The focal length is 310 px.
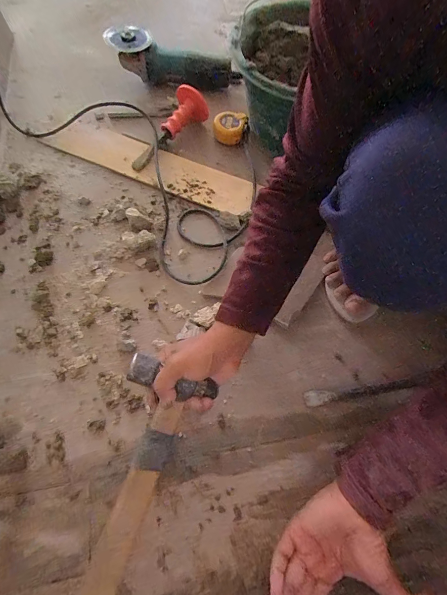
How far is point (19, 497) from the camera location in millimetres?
385

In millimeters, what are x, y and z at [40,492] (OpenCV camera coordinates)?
(-229, 244, 389)

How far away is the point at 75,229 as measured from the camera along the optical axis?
53.4 centimetres

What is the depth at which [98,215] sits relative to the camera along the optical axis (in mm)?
546

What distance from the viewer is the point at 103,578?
355mm

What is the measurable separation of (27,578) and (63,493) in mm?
86

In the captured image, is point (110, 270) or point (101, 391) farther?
point (110, 270)

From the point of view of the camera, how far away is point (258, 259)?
37.5 cm

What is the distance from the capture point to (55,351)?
0.459m

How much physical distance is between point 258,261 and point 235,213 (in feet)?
0.681

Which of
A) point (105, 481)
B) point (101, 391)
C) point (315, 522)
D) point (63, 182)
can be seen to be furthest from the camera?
point (63, 182)

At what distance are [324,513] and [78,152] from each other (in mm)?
687

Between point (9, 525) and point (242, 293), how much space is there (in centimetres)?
39.7

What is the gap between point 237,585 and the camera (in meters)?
0.356

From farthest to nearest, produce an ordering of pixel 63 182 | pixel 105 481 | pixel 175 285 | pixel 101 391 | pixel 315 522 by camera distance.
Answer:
pixel 63 182 → pixel 175 285 → pixel 101 391 → pixel 105 481 → pixel 315 522

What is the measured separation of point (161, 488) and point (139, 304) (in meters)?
0.256

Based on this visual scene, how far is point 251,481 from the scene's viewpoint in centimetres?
40.3

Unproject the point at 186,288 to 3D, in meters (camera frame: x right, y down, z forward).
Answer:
(-0.059, -0.014, 0.503)

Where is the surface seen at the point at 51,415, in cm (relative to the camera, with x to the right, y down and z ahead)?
(-23.5, 16.2, 42.4)

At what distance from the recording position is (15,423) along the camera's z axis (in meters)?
0.417

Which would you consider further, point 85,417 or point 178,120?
point 178,120

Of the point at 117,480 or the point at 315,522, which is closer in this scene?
the point at 315,522

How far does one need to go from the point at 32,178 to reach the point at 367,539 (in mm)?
715
